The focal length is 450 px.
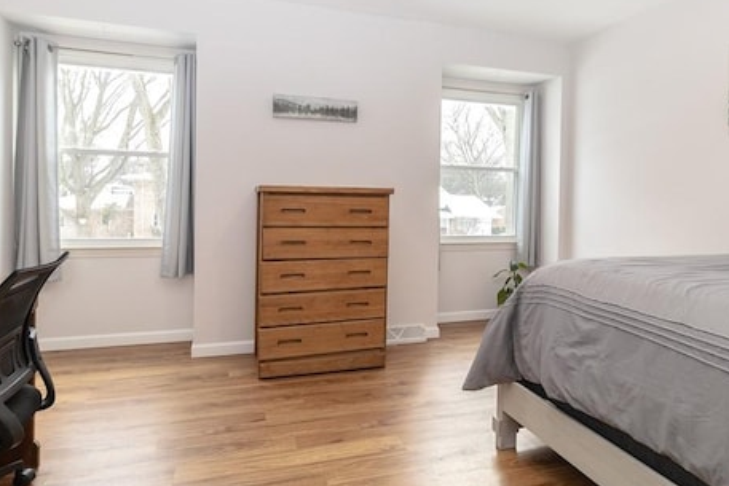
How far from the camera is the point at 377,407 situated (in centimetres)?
243

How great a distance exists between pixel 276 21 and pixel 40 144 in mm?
1799

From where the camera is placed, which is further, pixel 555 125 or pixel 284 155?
pixel 555 125

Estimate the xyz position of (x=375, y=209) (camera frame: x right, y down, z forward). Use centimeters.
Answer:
(8, -22, 293)

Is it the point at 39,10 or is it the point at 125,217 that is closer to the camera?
the point at 39,10

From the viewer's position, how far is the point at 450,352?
3303 millimetres

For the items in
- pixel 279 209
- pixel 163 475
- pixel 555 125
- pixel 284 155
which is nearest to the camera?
pixel 163 475

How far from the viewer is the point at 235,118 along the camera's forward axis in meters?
3.16

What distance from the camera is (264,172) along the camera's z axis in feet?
10.7

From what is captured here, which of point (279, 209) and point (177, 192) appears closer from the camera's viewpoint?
point (279, 209)

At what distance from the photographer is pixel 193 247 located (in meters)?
3.42

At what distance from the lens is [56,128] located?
10.5 feet

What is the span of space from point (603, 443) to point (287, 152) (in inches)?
102

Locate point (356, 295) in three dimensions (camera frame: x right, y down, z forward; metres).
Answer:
(-0.04, 0.33, 2.94)

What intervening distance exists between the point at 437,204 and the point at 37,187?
111 inches

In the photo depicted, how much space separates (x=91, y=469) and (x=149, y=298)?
5.67 ft

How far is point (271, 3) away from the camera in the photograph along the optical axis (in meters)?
3.15

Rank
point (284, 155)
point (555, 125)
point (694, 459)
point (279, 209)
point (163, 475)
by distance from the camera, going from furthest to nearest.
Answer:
point (555, 125), point (284, 155), point (279, 209), point (163, 475), point (694, 459)

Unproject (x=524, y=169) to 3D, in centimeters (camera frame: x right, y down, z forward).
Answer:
(150, -69, 411)

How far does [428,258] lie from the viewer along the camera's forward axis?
3.61 meters

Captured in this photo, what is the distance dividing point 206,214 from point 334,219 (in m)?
0.96

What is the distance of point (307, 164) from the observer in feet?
10.8

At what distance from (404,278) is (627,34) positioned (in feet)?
8.32
